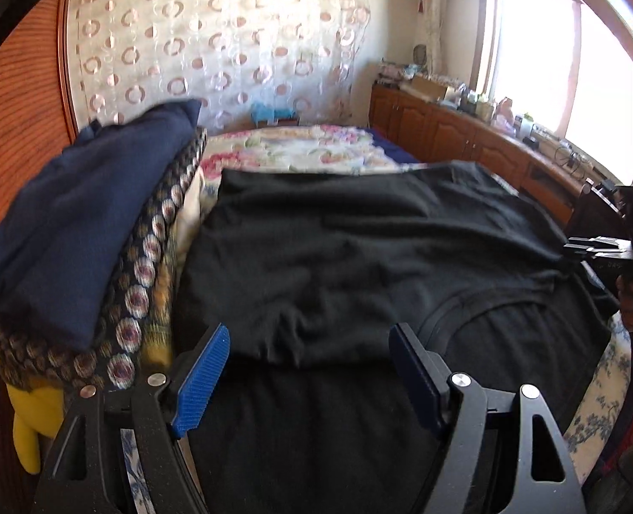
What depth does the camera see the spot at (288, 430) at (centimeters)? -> Close to 12.2 centimeters.
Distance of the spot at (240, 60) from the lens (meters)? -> The spot at (240, 60) sits about 1.349 meters away.
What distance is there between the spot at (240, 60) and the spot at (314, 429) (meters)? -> Just about 1.948 meters.
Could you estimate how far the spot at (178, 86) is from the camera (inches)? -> The spot at (178, 86) sits about 50.8 inches away.
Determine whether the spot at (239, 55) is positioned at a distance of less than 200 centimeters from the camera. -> Yes.
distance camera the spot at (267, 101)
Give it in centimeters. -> Looks like 163.3 centimeters.
